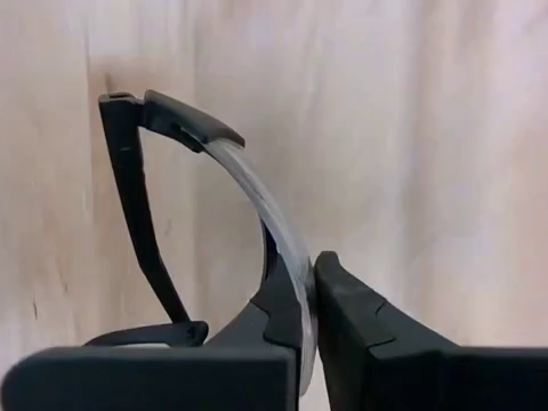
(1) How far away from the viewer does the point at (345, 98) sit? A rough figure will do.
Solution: 14 centimeters
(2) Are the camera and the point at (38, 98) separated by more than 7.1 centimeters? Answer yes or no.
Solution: yes
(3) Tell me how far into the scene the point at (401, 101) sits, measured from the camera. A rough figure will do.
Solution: 14 centimeters
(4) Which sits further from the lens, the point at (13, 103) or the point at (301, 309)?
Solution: the point at (13, 103)
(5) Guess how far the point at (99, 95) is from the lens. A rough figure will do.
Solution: 14 centimeters
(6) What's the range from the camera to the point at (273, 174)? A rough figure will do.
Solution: 15 centimeters
